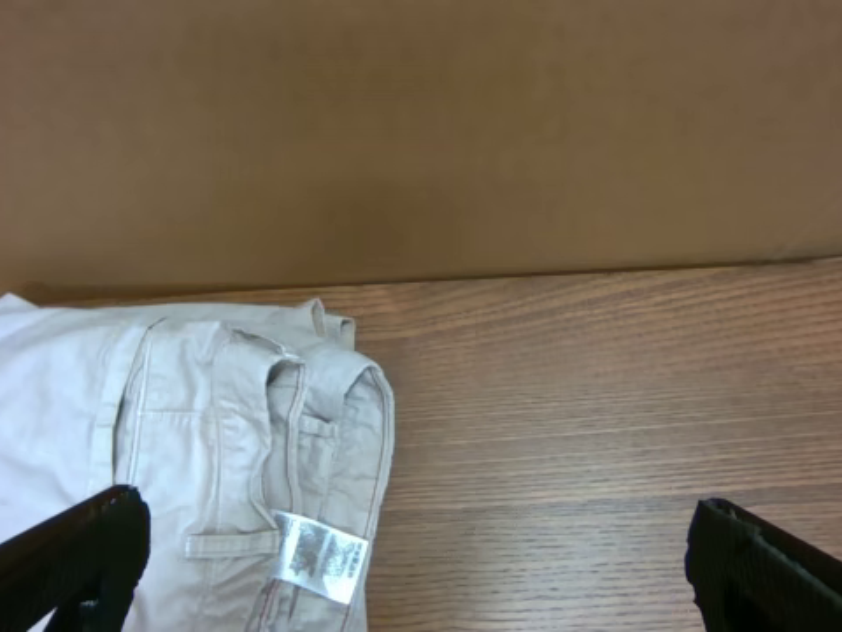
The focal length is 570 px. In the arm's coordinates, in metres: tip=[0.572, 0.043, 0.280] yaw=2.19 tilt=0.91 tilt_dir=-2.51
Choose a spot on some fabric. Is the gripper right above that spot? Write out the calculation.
Fabric: pixel (214, 404)
Going straight down, the gripper lands at: (424, 573)
Offset right in the image ≈ -0.123 m
Offset up in the image ≈ 0.086 m
Image right, in the arm's axes = (cos(yaw), sin(yaw)) = (cos(2.19), sin(2.19)) = (-0.580, 0.814)
Image up, in the arm's axes = (-sin(yaw), cos(yaw)) = (-0.814, -0.580)
Move = offset right × image right + offset up × image up = -0.123 × (-0.580, 0.814) + 0.086 × (-0.814, -0.580) = (0.001, -0.150) m
New position = tip + move = (0.572, 0.043) + (0.001, -0.150) = (0.573, -0.107) m
Length of the move = √(0.001² + (-0.150)²) = 0.150 m
Lined up (within 0.02 m)? 0.150 ≥ 0.02, so no
